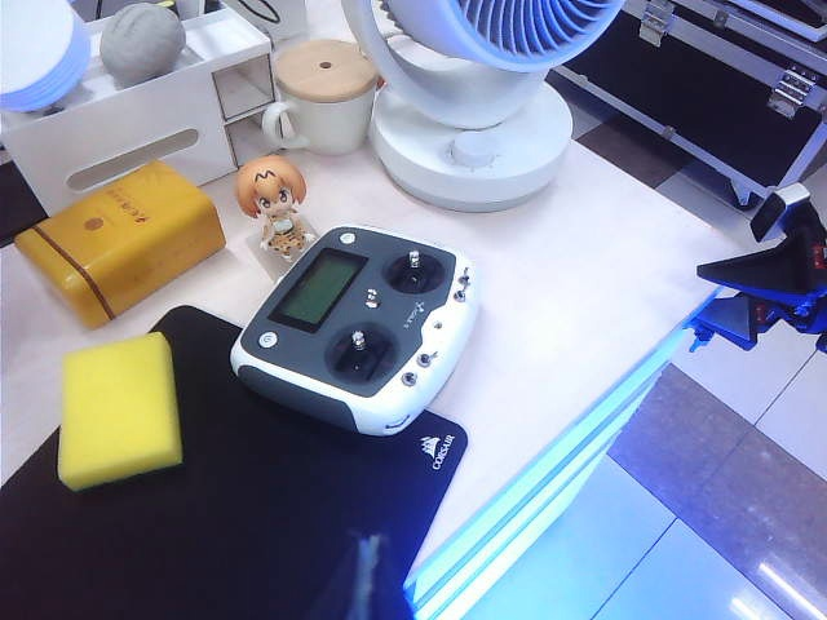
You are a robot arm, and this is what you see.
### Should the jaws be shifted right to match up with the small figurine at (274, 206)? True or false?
False.

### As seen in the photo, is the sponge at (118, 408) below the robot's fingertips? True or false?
False.

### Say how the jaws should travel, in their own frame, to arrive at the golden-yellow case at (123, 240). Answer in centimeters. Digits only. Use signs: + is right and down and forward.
(-23.2, 9.7, 36.6)

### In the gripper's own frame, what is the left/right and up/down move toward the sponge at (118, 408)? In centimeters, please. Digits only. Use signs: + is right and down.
(-20.3, 17.5)

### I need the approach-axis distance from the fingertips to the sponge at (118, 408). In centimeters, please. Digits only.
25.5

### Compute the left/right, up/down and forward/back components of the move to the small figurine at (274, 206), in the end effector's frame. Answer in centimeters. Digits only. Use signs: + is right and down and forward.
(-11.8, 7.8, 39.8)

